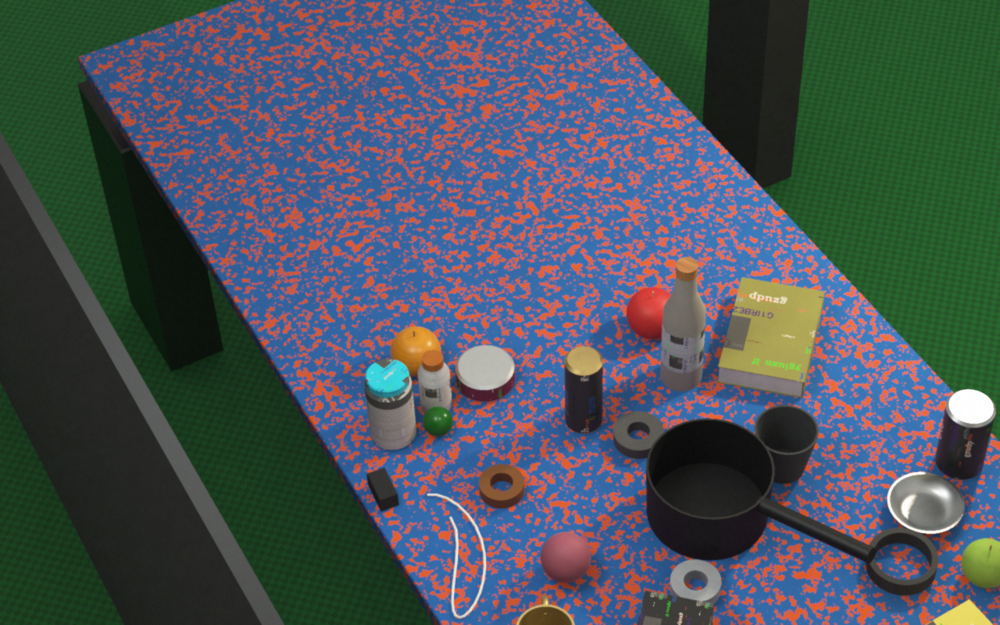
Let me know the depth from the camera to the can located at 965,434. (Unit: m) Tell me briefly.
Depth: 2.71m.
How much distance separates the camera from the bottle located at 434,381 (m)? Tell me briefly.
The camera is 2.84m from the bottle located at 434,381.
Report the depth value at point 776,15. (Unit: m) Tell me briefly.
3.83m.
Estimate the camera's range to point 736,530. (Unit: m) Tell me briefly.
I'd estimate 2.67m.
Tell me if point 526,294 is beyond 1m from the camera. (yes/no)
Yes
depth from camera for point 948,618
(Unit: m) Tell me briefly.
2.55m from the camera.
